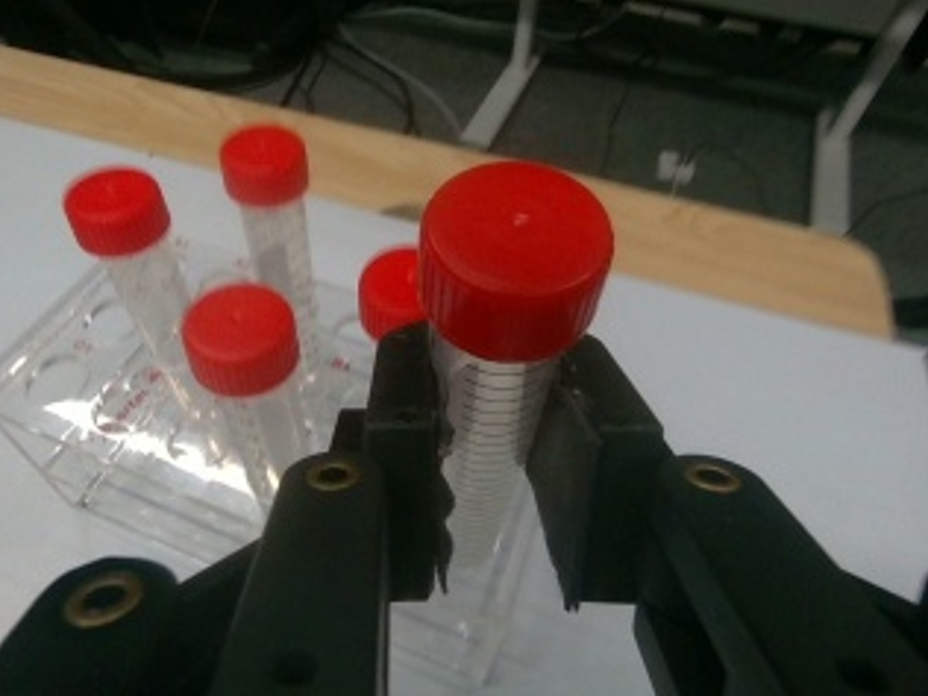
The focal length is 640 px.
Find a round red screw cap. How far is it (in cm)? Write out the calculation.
Location: (515, 239)
Opposite edges: (516, 162), (516, 359)
Size in the image = 359 − 162 = 197 px
Actual size ≈ 2.2 cm
Distance = focal length × actual size / size in the image = 640 × 2.2 / 197 = 7.1 cm
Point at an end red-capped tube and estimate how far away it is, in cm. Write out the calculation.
Location: (118, 215)
Opposite edges: (72, 228), (160, 195)
Size in the image = √((160 − 72)² + (228 − 195)²) = 94 px
Actual size ≈ 2.0 cm
Distance = focal length × actual size / size in the image = 640 × 2.0 / 94 = 13.6 cm
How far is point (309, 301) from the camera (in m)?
0.189
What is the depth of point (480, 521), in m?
0.112
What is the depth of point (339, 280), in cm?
30.3
